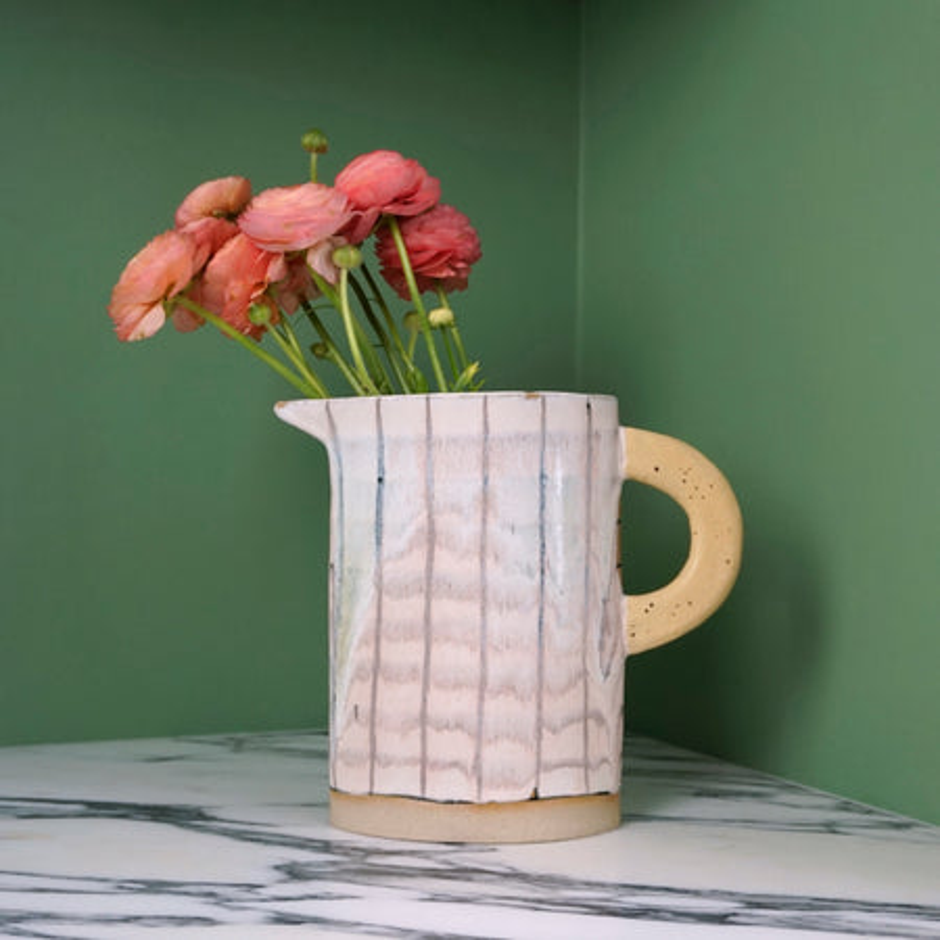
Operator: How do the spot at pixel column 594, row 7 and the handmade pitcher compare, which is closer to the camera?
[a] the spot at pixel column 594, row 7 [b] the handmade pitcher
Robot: b
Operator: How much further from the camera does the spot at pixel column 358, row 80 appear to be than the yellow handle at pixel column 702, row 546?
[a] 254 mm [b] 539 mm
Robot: a
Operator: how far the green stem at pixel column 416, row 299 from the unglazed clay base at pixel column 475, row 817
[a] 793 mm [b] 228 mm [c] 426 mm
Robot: b
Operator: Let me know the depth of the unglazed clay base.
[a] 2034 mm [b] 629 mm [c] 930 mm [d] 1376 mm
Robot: c
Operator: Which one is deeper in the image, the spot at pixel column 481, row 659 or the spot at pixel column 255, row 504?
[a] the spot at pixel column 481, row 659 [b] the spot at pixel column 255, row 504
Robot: b
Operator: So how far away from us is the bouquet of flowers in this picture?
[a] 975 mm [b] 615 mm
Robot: a
